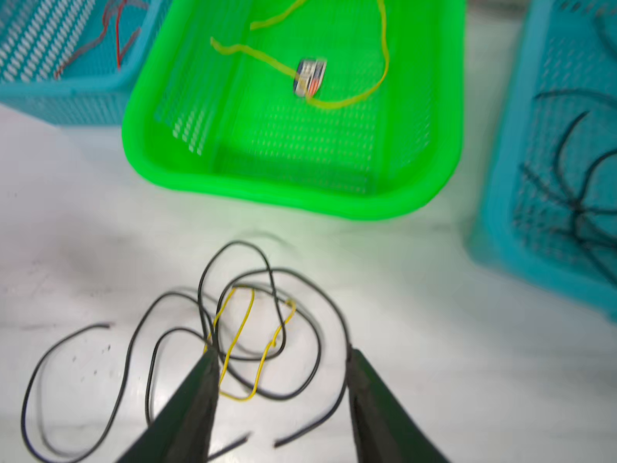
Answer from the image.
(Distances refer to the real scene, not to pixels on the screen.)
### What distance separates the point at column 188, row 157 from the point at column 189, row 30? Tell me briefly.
I get 4.6 in.

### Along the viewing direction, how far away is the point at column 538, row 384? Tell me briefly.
The depth is 8.9 in.

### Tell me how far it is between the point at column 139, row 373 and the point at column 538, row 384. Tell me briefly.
The distance is about 13.6 in.

